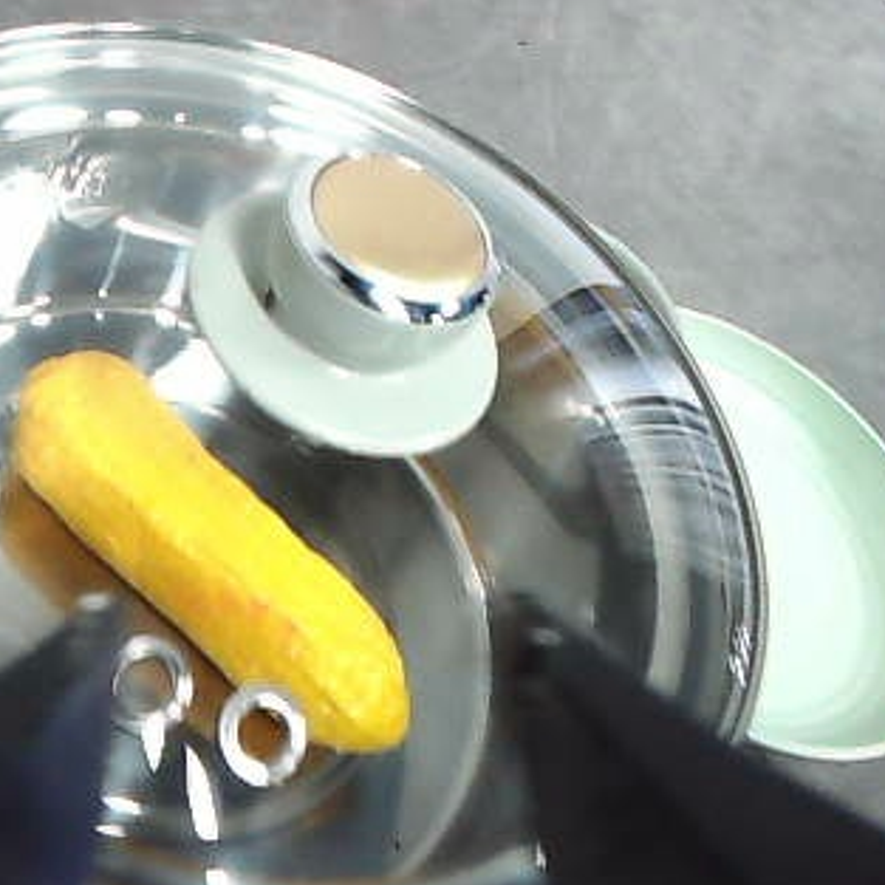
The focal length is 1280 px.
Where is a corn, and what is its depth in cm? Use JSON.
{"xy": [210, 544], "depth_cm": 32.6}
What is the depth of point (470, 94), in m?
0.660
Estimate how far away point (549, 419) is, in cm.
36.8
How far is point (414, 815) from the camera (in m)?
0.350
